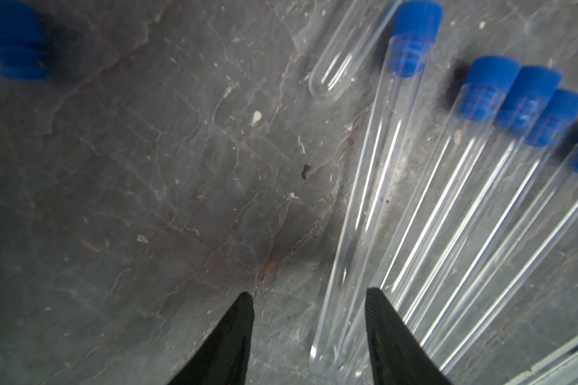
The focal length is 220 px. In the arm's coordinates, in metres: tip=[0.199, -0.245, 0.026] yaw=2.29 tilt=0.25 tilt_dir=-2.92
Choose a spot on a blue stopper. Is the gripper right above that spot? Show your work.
Blue stopper: pixel (565, 104)
Where the gripper would land: (303, 282)
Offset right in the image ≈ 0.103 m
Offset up in the image ≈ 0.078 m
Image right, in the arm's axes = (cos(yaw), sin(yaw)) = (cos(2.29), sin(2.29)) = (-0.659, 0.752)
Image up, in the arm's axes = (-sin(yaw), cos(yaw)) = (-0.752, -0.659)
Move = offset right × image right + offset up × image up = 0.103 × (-0.659, 0.752) + 0.078 × (-0.752, -0.659) = (-0.127, 0.026) m
New position = tip + move = (0.199, -0.245) + (-0.127, 0.026) = (0.072, -0.219) m
Length of the move = √((-0.127)² + 0.026²) = 0.130 m
Lined up (within 0.02 m)? 0.130 ≥ 0.02, so no
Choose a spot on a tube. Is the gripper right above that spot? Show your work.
Tube: pixel (417, 20)
Where the gripper would land: (303, 282)
Offset right in the image ≈ 0.039 m
Offset up in the image ≈ 0.103 m
Image right, in the arm's axes = (cos(yaw), sin(yaw)) = (cos(2.29), sin(2.29)) = (-0.659, 0.752)
Image up, in the arm's axes = (-sin(yaw), cos(yaw)) = (-0.752, -0.659)
Move = offset right × image right + offset up × image up = 0.039 × (-0.659, 0.752) + 0.103 × (-0.752, -0.659) = (-0.103, -0.039) m
New position = tip + move = (0.199, -0.245) + (-0.103, -0.039) = (0.096, -0.284) m
Length of the move = √((-0.103)² + (-0.039)²) = 0.110 m
Lined up (within 0.02 m)? 0.110 ≥ 0.02, so no
